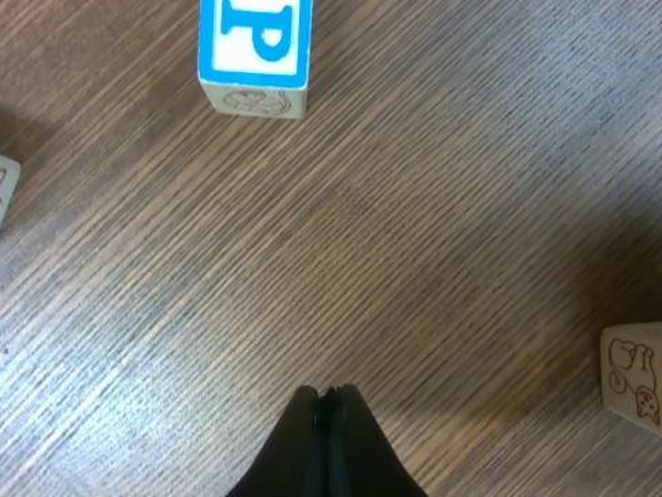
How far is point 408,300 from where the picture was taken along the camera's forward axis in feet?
0.51

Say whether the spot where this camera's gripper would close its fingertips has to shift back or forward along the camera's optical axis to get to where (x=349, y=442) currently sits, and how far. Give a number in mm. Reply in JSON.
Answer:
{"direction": "back", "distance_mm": 27}

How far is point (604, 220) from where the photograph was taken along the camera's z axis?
0.16m

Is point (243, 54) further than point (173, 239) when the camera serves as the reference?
No

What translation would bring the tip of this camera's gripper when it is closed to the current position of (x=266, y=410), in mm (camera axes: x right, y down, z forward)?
(-21, 21, 57)

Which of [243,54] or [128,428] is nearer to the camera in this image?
[243,54]

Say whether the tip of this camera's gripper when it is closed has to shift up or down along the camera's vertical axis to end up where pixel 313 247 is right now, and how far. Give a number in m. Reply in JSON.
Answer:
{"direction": "up", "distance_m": 0.034}

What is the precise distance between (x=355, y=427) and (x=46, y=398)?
125mm

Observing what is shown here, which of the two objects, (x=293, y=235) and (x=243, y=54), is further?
(x=293, y=235)

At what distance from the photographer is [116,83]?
147 millimetres

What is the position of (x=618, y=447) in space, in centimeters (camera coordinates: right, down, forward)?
(10.6, 7.3, 16.3)

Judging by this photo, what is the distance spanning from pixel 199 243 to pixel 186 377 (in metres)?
0.04

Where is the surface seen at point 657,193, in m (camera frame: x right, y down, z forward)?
(0.119, -0.020, 0.162)

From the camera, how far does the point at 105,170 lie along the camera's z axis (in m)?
0.15

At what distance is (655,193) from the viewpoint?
162 mm

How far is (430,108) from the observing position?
15.5cm

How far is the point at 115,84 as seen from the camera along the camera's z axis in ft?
0.48

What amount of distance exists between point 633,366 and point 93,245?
0.18 metres

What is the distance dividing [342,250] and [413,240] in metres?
0.03

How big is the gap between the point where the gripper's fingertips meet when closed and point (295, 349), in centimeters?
5.9

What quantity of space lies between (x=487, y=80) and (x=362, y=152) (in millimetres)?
51

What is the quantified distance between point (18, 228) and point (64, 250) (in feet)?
0.05

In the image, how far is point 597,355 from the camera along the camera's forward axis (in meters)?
0.16

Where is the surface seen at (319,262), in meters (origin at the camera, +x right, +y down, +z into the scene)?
(-0.004, 0.005, 0.153)

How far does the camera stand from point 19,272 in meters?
0.14
